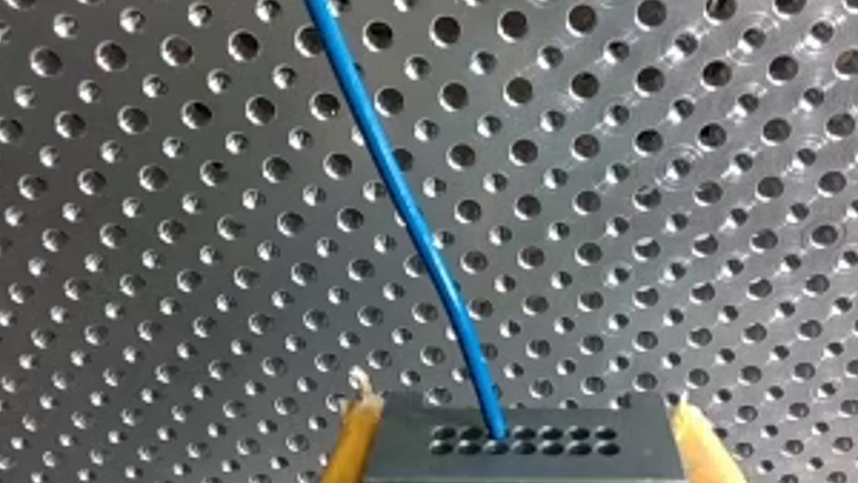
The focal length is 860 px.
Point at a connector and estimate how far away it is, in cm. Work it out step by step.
Location: (519, 444)
Endpoints: (367, 457), (679, 460)
Size in pixels = √((679 - 367)² + (460 - 457)²) = 312 px
Actual size ≈ 4.0 cm
Depth = focal length · actual size / size in pixels = 860 · 4.0 / 312 = 11.0 cm
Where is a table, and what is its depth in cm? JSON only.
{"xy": [833, 158], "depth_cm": 28.0}
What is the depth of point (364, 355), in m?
0.326
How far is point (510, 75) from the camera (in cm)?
26.3
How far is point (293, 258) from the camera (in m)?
0.300
